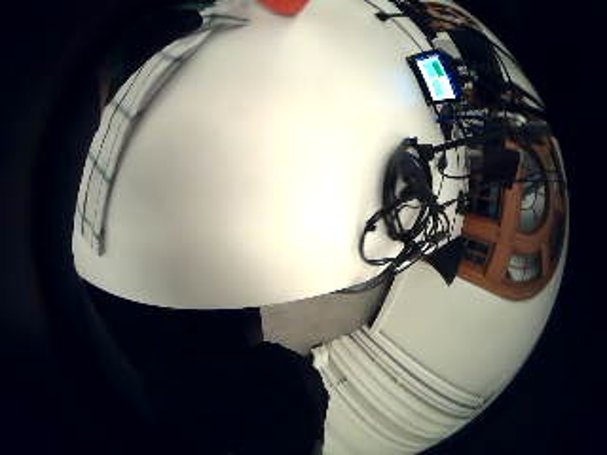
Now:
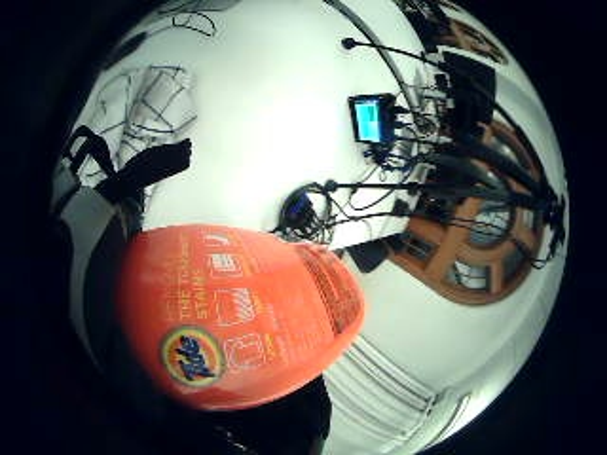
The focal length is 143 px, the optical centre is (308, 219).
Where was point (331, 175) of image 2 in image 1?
[423, 134]
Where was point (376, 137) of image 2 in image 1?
[449, 93]
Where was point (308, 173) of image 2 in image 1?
[403, 123]
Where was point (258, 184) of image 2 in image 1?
[347, 118]
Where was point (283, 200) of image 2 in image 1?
[383, 155]
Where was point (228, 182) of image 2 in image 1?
[294, 101]
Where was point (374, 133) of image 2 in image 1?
[446, 89]
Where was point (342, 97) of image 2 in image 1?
[402, 56]
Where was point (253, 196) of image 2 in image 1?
[339, 136]
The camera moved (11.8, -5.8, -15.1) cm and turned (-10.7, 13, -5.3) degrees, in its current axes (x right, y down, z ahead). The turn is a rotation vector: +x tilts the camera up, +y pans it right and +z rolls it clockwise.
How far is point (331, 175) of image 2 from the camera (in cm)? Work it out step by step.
Match in image 1: (423, 134)
Lens distortion: too large to triangulate
Depth ≈ 34.7 cm
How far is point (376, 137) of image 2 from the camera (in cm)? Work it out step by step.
Match in image 1: (449, 93)
Lens distortion: too large to triangulate
Depth ≈ 31.0 cm
